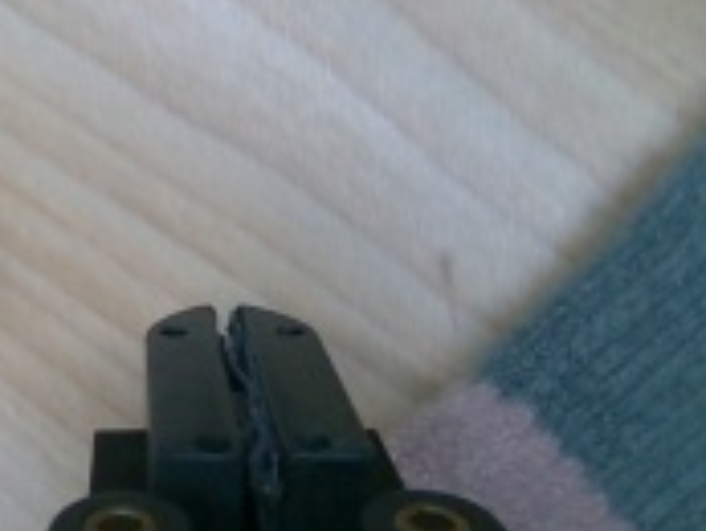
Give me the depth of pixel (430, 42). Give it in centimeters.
I'd say 13 centimeters.
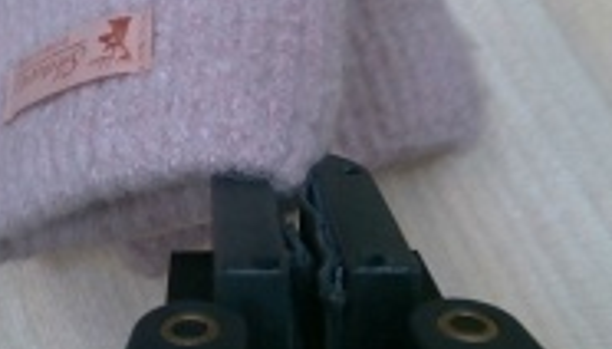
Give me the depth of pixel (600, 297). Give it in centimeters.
I'd say 16 centimeters.
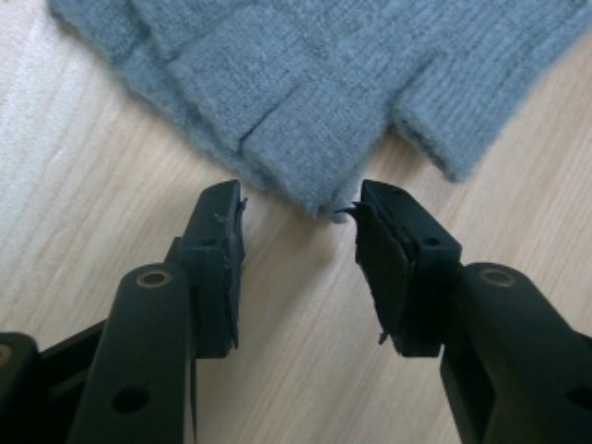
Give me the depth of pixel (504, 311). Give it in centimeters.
I'd say 7 centimeters.
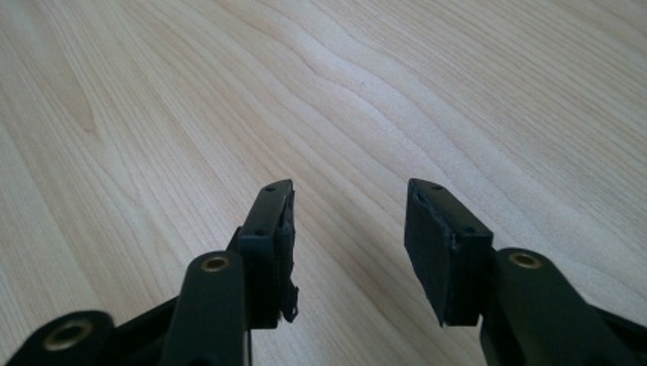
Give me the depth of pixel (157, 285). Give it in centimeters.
I'd say 15 centimeters.
